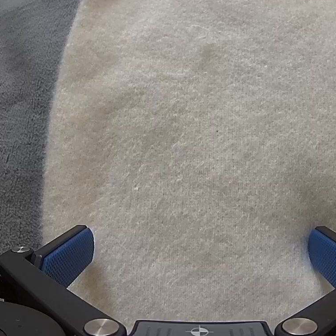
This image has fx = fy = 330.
> Camera-wise, the point at <113, 172> or the point at <93, 33>, which is closer?
the point at <113, 172>
> Please give distance of the point at <296, 265> from the point at <168, 224>. [cm] A rough figure will do.
approximately 6 cm
> Range to the point at <77, 200>? [cm] A rough figure will do.
approximately 17 cm
> How far away does the point at <276, 301> sit from the point where this was shot? [cm] A rough figure will do.
approximately 13 cm
> Compared with the point at <296, 265>, is the point at <168, 224> closer to the camera?
nope
> Where along the depth axis is the point at <152, 273>, counting from the camera? [cm] A rough figure will do.
approximately 15 cm
> How far off is the point at <93, 33> from the point at <276, 301>? [cm] A rough figure will do.
approximately 20 cm
